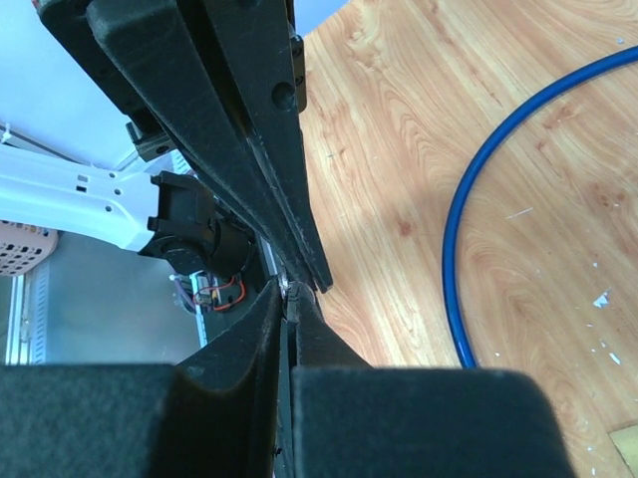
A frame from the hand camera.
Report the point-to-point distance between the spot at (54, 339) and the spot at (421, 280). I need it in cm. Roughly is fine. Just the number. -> 62
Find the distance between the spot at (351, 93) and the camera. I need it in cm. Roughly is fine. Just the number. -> 53
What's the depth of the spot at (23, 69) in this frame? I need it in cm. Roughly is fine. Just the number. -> 57
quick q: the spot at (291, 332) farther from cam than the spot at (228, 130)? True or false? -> False.
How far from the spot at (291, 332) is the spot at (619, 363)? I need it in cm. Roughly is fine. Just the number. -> 31
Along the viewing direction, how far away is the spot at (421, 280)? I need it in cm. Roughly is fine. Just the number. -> 41
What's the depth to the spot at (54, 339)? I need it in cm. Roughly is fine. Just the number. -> 69
